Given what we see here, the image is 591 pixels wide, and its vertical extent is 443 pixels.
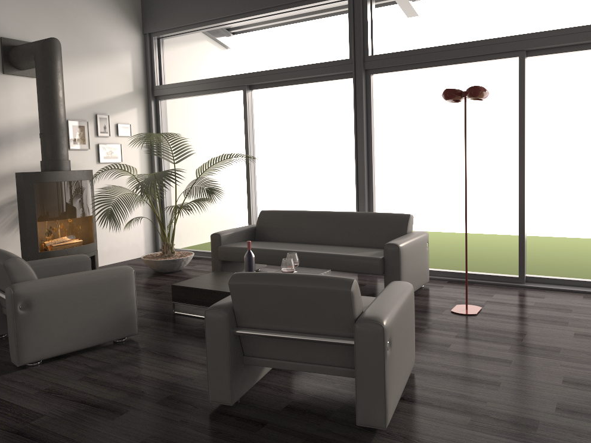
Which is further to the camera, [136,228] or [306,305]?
[136,228]

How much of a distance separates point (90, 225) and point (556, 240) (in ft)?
20.6

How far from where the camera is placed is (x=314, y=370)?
2.68 m

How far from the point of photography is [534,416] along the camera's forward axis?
2.58m

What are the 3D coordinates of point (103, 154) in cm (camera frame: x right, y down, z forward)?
(-245, -86, 672)

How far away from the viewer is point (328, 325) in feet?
8.36

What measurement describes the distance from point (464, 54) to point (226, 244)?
3.04 meters

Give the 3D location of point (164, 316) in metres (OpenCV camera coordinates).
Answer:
(-1.09, 0.80, 4.46)

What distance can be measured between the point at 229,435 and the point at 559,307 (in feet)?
10.2

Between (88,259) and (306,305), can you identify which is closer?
(306,305)

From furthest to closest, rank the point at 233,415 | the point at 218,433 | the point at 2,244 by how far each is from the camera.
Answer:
the point at 2,244 > the point at 233,415 > the point at 218,433

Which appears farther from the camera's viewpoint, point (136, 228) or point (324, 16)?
point (324, 16)

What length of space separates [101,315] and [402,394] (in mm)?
2110

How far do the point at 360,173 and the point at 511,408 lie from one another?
3455 mm

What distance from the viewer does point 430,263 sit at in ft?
20.5

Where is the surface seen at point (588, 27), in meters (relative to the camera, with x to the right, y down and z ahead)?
(2.54, -1.68, 4.51)

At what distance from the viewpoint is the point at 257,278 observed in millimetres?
2611

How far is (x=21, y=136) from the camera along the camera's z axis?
19.0ft

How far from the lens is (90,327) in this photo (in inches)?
144

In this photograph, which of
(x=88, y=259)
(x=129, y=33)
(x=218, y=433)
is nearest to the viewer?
(x=218, y=433)

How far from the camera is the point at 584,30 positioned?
178 inches

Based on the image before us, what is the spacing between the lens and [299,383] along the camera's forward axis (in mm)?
3057

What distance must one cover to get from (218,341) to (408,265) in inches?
94.4
